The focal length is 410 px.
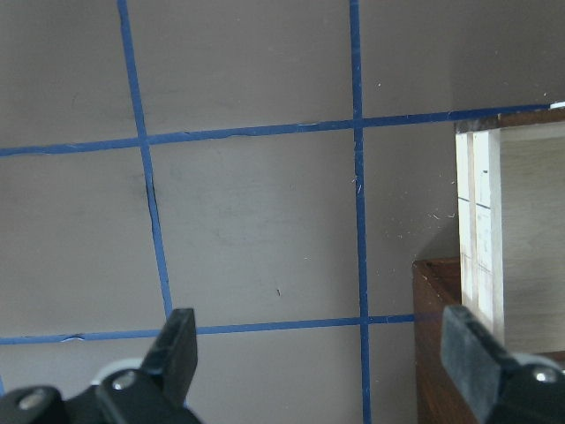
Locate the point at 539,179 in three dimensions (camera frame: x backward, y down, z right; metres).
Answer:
(-0.344, -0.026, 0.209)

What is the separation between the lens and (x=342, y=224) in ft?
1.56

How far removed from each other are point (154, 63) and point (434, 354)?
426 mm

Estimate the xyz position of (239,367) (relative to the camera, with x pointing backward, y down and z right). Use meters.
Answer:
(-0.522, 0.197, -0.063)

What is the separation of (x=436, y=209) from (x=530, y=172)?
0.443ft

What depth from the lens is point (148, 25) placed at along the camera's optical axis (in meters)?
0.43

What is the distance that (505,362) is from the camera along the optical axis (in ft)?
0.35

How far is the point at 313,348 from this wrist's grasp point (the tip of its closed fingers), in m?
0.38

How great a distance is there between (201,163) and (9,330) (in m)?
0.33

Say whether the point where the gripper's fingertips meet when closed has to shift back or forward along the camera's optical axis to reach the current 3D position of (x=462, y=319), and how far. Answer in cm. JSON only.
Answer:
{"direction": "back", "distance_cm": 2.8}

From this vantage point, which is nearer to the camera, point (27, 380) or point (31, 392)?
point (31, 392)

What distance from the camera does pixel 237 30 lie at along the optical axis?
1.408 feet

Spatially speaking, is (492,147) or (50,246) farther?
(50,246)

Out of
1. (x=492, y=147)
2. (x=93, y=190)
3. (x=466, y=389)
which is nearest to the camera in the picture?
(x=466, y=389)

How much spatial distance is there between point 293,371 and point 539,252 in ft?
1.04

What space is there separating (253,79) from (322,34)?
8.5 cm

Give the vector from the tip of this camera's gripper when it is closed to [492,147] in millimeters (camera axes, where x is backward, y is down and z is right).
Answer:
(-130, -84, 131)

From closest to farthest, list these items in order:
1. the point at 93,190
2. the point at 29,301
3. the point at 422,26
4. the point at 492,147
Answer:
the point at 492,147
the point at 422,26
the point at 93,190
the point at 29,301

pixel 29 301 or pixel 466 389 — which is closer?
pixel 466 389

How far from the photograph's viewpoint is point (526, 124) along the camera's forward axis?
27.2 centimetres

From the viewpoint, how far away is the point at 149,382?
0.10 meters

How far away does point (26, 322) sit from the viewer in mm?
512

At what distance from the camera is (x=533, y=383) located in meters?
0.10

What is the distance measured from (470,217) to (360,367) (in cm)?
26.7

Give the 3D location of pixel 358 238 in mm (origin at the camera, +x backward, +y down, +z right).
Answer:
(-480, 32, 80)

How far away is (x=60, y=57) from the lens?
0.44 m

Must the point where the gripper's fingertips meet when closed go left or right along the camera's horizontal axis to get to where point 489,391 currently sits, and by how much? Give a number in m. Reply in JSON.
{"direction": "right", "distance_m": 0.042}
